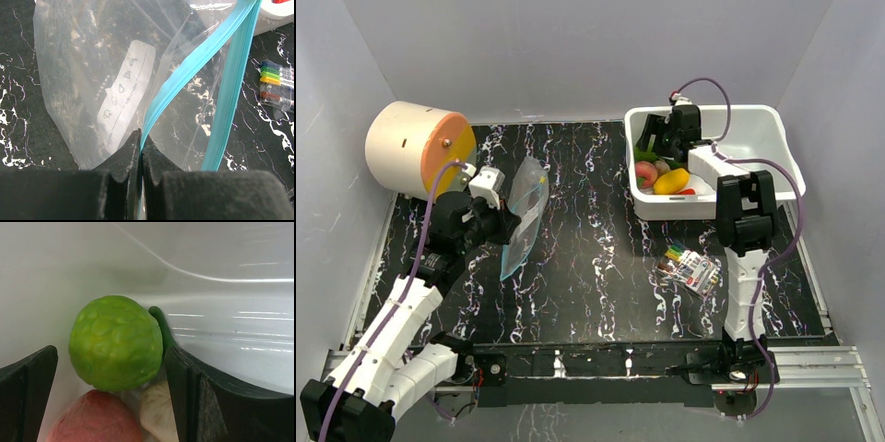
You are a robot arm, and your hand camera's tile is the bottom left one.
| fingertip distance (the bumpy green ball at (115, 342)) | 0.7 centimetres. |
